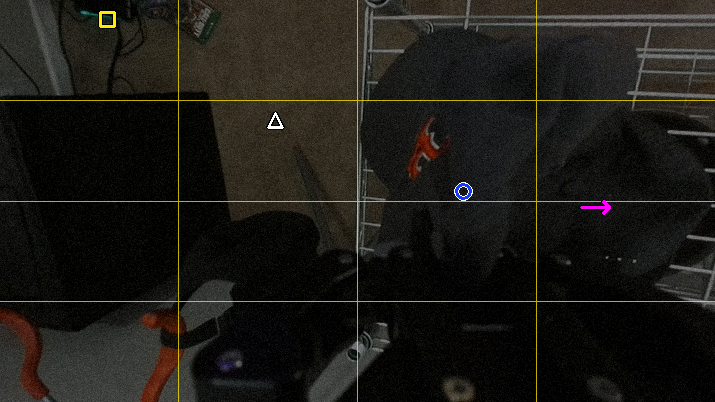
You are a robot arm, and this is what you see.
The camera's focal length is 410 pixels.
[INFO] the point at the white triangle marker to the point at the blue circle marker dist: 1.492m.
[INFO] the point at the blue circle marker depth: 0.129m.
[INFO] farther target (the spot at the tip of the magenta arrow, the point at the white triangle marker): The point at the white triangle marker.
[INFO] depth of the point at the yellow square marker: 1.630m.
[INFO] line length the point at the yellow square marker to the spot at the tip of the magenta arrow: 1.925m.
